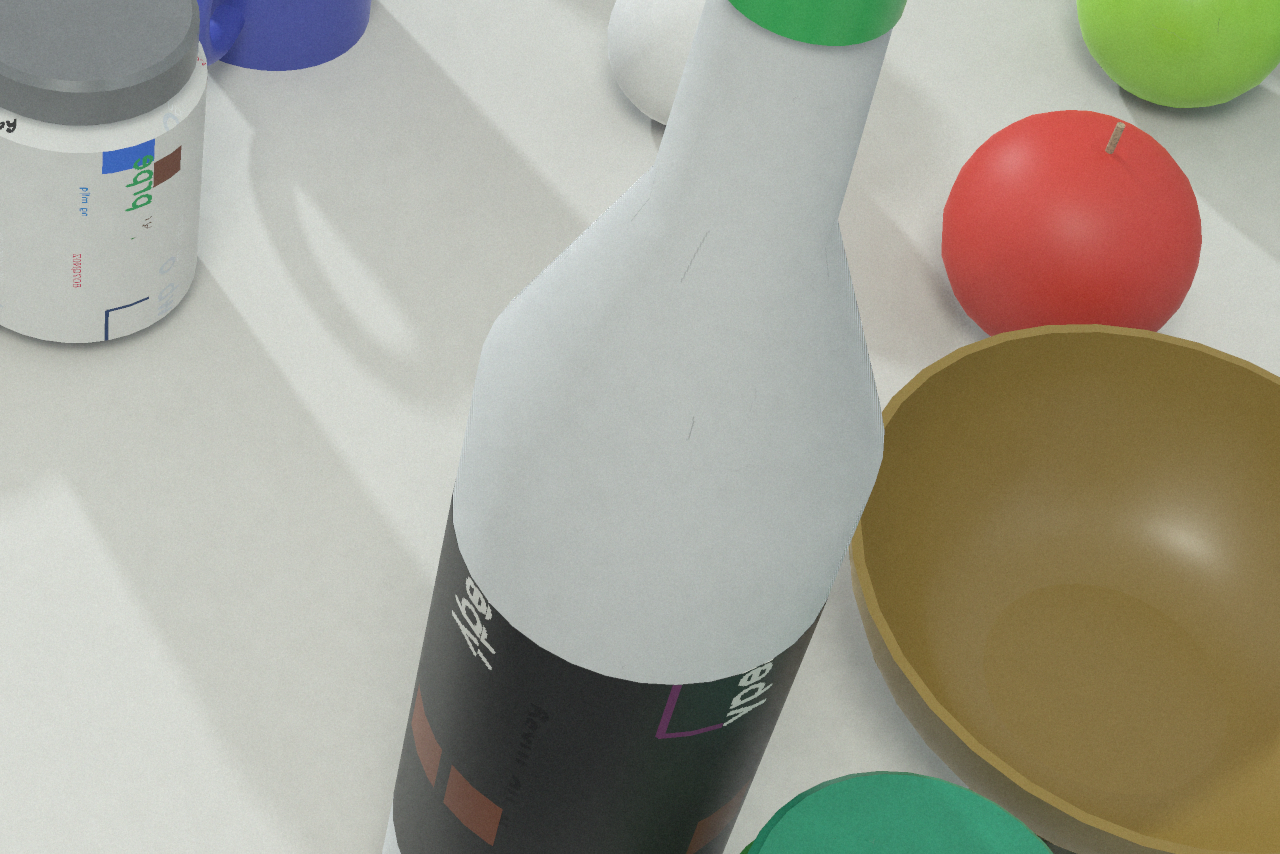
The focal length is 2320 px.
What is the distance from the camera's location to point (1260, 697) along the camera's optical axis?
2.096 ft

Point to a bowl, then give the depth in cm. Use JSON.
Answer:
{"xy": [1087, 584], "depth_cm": 65.6}

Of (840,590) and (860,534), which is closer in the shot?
(860,534)

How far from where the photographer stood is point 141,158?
0.60 meters

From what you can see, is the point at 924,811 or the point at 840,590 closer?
the point at 924,811

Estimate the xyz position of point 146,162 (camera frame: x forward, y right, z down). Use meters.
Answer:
(0.602, -0.128, -0.069)

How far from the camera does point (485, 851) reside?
484 mm

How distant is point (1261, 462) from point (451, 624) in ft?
0.97

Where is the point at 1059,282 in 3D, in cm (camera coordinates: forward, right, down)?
(66.9, 12.1, -4.2)

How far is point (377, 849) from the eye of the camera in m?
0.56

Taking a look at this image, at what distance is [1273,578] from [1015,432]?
0.08 m

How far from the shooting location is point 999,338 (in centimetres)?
63.8

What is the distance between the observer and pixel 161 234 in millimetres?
628

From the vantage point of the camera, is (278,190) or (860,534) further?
(278,190)

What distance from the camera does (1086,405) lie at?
659 millimetres

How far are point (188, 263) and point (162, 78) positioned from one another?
77mm

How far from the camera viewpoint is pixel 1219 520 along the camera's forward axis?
0.66 meters

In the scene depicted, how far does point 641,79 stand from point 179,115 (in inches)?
6.82
